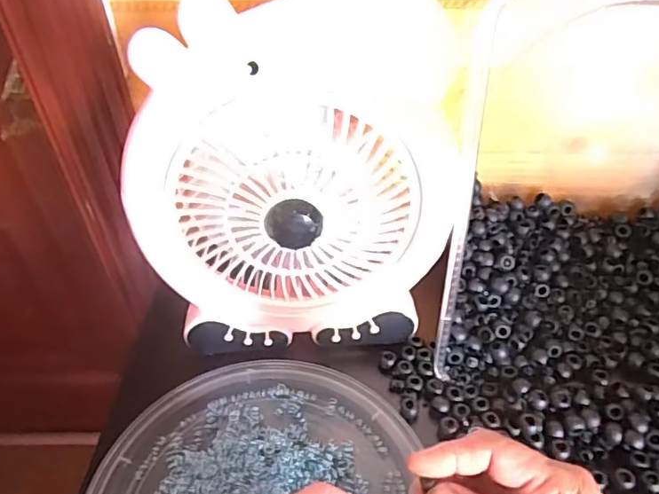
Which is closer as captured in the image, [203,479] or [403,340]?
[203,479]

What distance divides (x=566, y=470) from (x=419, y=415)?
0.585ft

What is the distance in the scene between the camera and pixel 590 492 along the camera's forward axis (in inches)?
9.73

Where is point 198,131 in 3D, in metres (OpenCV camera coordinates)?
(-0.087, -0.076, 0.358)

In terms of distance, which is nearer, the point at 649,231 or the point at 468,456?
the point at 468,456

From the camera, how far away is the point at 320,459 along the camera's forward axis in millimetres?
383

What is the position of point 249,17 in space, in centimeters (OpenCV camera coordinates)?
(-5.0, -14.2, 33.7)

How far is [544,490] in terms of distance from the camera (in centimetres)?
25.0

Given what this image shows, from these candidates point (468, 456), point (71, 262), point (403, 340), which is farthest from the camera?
point (71, 262)

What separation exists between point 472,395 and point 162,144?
30.3 cm

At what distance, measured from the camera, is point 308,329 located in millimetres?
459

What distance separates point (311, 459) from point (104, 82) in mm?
355

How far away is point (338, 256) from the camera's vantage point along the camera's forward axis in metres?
0.420

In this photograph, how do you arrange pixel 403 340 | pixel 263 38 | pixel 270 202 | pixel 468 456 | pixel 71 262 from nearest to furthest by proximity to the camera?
pixel 468 456 → pixel 263 38 → pixel 270 202 → pixel 403 340 → pixel 71 262

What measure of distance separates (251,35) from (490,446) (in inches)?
10.86

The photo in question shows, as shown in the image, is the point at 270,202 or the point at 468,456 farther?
the point at 270,202

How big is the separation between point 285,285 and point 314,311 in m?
0.035

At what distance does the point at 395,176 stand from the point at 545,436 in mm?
226

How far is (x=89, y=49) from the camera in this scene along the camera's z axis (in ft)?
1.460

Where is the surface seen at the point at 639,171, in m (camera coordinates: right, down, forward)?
(0.285, -0.069, 0.497)

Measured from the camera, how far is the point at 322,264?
0.422 m

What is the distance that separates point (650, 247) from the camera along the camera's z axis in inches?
19.51

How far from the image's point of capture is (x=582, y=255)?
49.2cm
